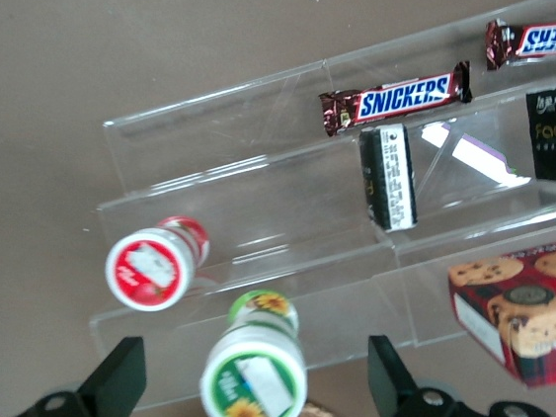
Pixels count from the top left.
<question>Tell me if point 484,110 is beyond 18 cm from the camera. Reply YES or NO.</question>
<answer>YES.</answer>
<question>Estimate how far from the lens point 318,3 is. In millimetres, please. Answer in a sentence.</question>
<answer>The distance from the camera to point 318,3 is 388 mm.</answer>
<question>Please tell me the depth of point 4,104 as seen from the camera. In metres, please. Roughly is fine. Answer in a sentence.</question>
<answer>The depth of point 4,104 is 0.41 m.</answer>
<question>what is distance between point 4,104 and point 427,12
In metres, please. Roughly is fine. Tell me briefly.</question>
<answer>Straight-line distance, point 4,104 to point 427,12: 0.46 m.</answer>
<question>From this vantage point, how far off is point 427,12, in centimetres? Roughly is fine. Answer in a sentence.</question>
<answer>From the viewpoint of this photo, point 427,12 is 39 cm away.</answer>
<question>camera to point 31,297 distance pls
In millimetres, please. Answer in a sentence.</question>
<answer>The range from the camera to point 31,297 is 439 mm.</answer>
